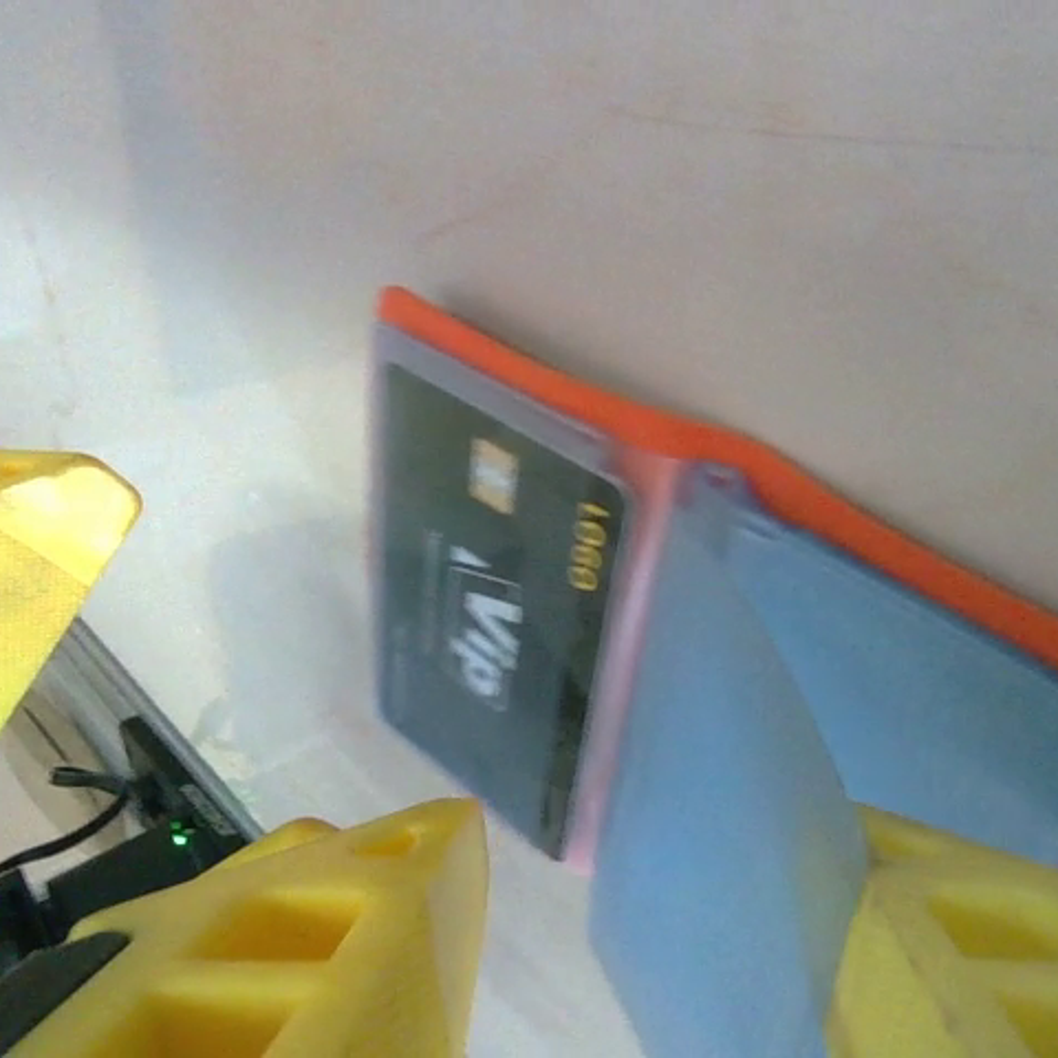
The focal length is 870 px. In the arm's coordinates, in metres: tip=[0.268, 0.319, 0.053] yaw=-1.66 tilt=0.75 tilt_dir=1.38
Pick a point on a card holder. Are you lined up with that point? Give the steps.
Card holder: pixel (968, 684)
Where the gripper would land if it went straight down: (800, 720)
Gap right in the picture: about 0.020 m
Gap up in the picture: about 0.013 m
Picture right, in the arm's axes = (cos(yaw), sin(yaw)) = (cos(-1.66), sin(-1.66)) = (-0.089, -0.996)
Picture up, in the arm's axes = (-sin(yaw), cos(yaw)) = (0.996, -0.089)
Move = gap right * picture right + gap up * picture up = 0.020 * (-0.089, -0.996) + 0.013 * (0.996, -0.089) = (0.011, -0.021) m
New position = tip + move = (0.268, 0.319) + (0.011, -0.021) = (0.279, 0.298) m
Distance to move = sqrt(0.011^2 + (-0.021)^2) = 0.024 m
Lined up (within 0.02 m)? 0.024 >= 0.02, so no
